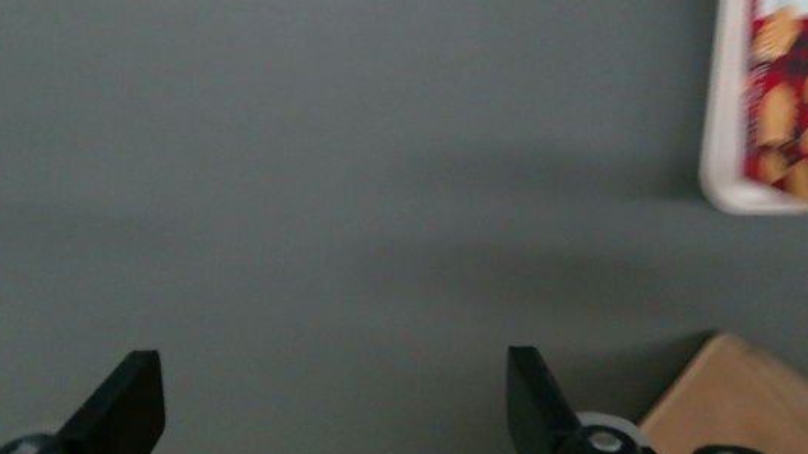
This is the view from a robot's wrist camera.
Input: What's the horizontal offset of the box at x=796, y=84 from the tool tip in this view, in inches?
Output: About 12.1in right.
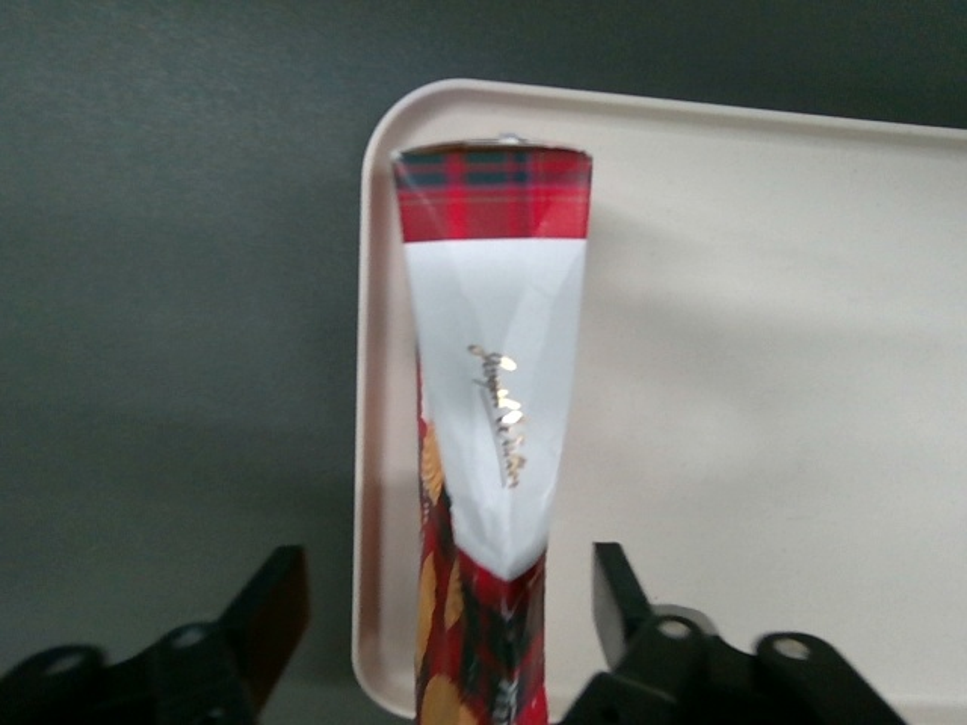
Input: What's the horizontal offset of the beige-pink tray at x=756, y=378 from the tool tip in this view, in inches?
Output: About 4.9in right.
